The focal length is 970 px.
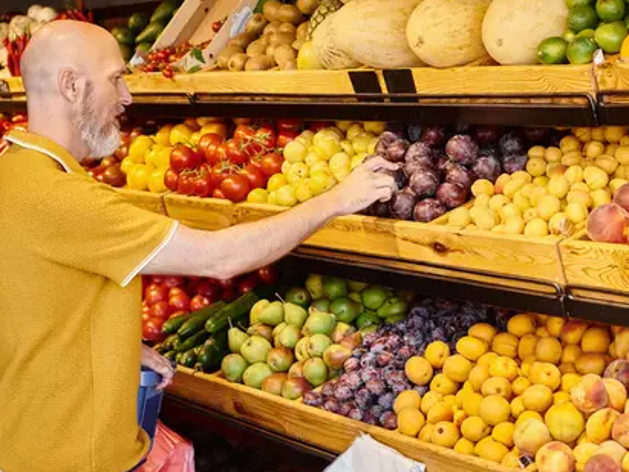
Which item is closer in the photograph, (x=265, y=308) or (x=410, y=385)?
(x=410, y=385)

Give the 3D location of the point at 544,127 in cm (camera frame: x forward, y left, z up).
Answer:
(290, -68, 32)

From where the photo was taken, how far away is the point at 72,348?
8.27 ft

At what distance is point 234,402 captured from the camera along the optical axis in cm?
336

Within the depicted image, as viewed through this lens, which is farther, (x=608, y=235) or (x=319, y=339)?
(x=319, y=339)

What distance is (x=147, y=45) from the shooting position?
455 centimetres

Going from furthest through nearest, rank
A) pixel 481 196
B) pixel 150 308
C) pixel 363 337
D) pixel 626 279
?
1. pixel 150 308
2. pixel 363 337
3. pixel 481 196
4. pixel 626 279

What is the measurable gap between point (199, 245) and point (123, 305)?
11.5 inches

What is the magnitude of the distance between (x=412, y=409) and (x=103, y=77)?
1294mm

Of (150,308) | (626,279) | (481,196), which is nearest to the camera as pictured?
(626,279)

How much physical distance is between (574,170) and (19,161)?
4.86 feet

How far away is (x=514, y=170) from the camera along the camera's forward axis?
2887 mm

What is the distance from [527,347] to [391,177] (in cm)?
64

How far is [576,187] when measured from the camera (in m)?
2.62

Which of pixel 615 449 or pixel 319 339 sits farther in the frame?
pixel 319 339

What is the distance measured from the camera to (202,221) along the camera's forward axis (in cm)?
359

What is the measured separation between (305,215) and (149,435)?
87 cm

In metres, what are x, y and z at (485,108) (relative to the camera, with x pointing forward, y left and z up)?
(2.63, -0.46, 0.35)

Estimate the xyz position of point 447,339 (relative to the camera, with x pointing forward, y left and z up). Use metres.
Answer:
(3.13, -0.43, -0.33)

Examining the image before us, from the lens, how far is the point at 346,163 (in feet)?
10.9

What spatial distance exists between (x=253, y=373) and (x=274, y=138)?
94 centimetres

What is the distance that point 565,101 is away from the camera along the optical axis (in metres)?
2.43

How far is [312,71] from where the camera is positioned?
10.1 ft
